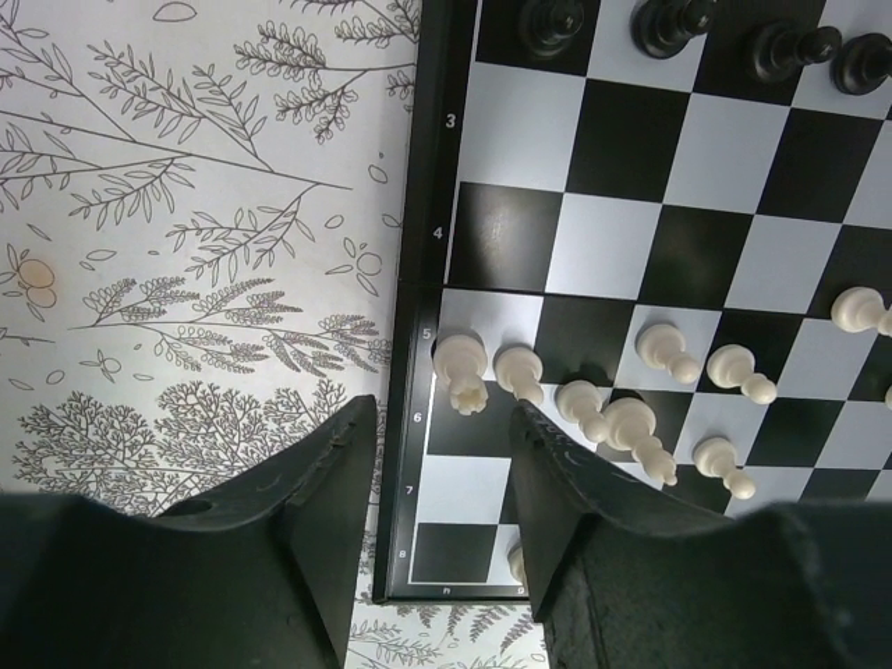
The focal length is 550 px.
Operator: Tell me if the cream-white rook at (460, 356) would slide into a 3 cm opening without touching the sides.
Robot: yes
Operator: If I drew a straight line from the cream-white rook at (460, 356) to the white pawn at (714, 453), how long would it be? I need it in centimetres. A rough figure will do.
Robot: Around 11 cm.
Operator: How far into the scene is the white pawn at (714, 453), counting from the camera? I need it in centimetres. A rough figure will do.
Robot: Estimated at 20 cm.
